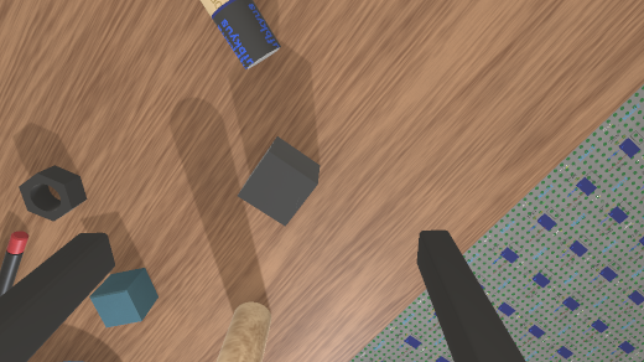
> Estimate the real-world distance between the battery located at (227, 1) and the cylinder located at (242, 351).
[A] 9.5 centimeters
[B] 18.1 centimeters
B
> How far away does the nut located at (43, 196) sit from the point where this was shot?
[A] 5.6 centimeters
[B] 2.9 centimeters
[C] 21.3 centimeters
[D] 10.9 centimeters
C
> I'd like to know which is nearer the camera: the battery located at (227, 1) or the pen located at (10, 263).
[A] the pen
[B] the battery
B
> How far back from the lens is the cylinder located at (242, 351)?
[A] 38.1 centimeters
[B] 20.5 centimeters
B
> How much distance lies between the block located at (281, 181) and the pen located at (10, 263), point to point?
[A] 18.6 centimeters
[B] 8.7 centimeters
A
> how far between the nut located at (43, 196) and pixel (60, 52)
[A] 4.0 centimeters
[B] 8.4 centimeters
B
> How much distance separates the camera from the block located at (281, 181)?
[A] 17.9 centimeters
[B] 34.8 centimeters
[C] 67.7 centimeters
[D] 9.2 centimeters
A
